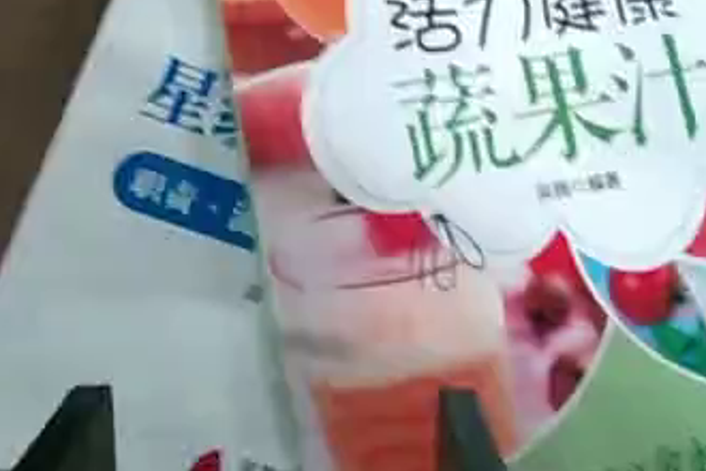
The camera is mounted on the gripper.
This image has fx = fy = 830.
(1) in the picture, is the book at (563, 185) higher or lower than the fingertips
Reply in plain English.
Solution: In the picture, the book at (563, 185) appears higher than the fingertips.
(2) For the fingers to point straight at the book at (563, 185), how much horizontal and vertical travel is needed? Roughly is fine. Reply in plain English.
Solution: Pointing the fingers straight at the book at (563, 185) calls for a shift of 74mm to the right and 31mm up.
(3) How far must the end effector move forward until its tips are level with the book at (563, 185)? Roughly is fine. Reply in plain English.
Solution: Along the tool axis, the book at (563, 185) sits beyond the tool tip by 80mm.
